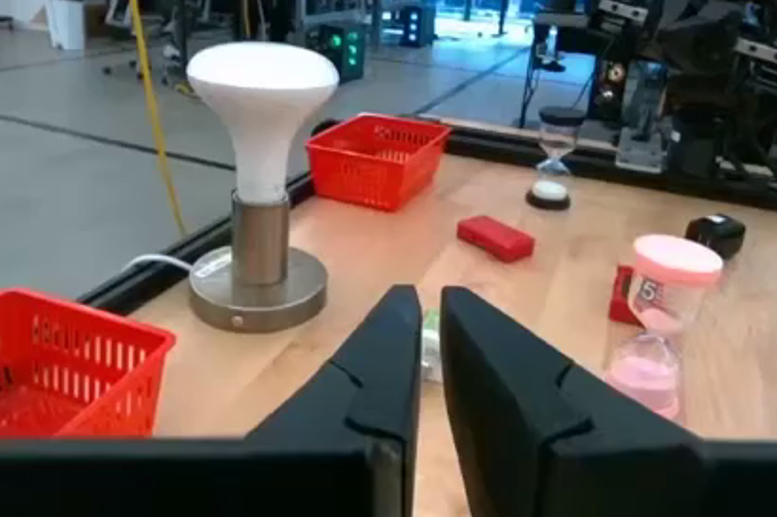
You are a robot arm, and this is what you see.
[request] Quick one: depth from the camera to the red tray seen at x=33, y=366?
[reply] The red tray seen at x=33, y=366 is at a depth of 0.332 meters.
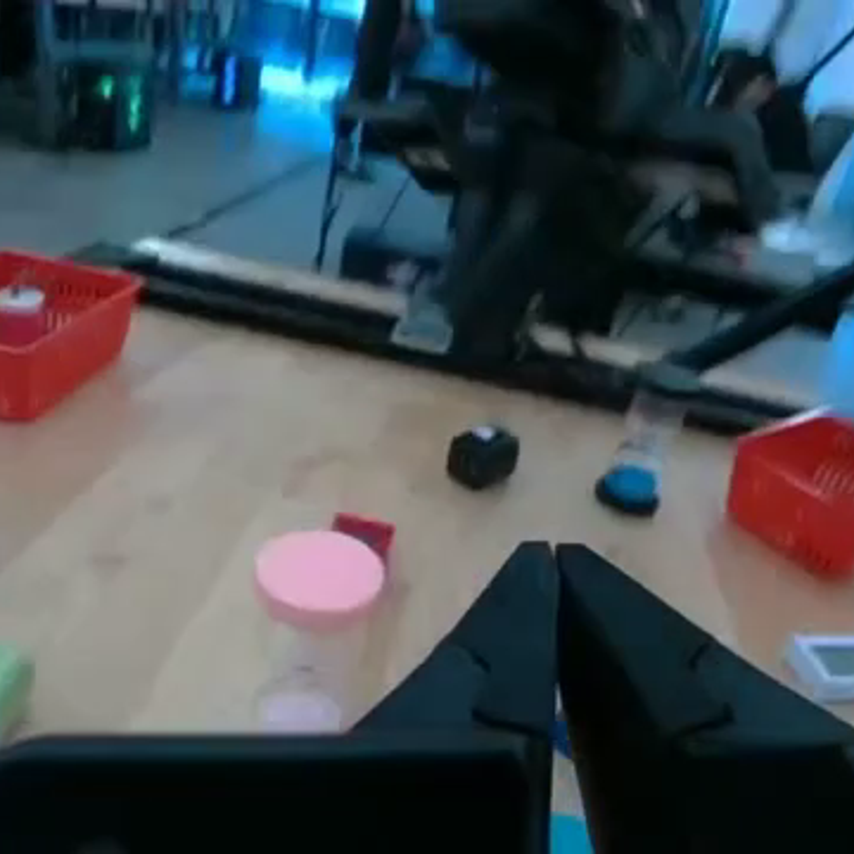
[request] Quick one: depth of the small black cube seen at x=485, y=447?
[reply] The small black cube seen at x=485, y=447 is at a depth of 0.508 meters.
